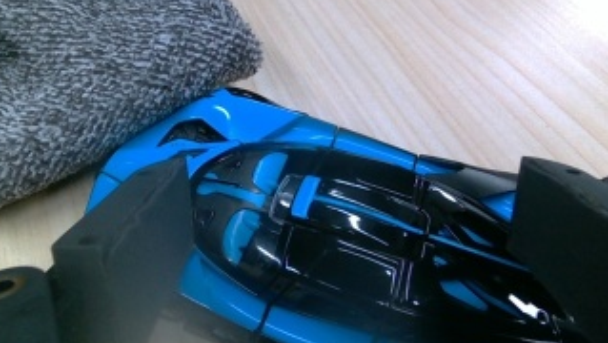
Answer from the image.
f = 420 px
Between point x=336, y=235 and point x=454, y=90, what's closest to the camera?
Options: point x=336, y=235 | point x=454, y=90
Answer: point x=336, y=235
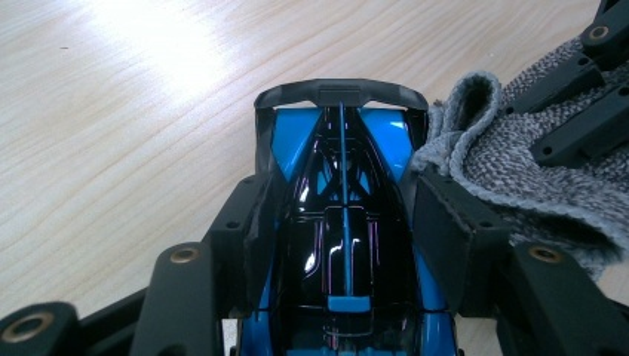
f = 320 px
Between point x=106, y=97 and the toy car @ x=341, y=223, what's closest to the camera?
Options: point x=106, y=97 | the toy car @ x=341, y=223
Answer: the toy car @ x=341, y=223
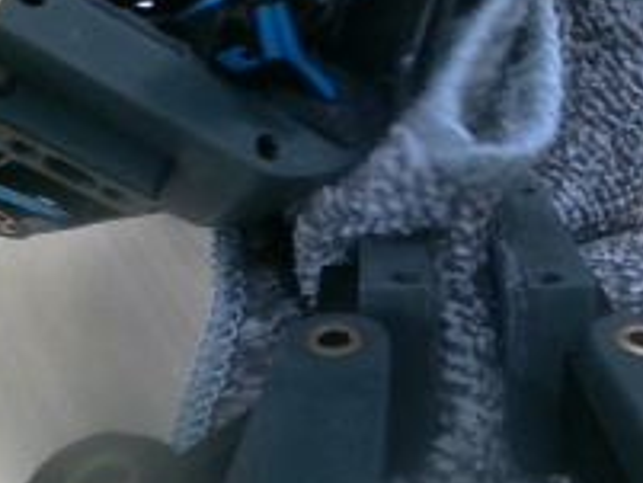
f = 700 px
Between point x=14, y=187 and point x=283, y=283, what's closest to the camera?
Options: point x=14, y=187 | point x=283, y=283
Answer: point x=283, y=283
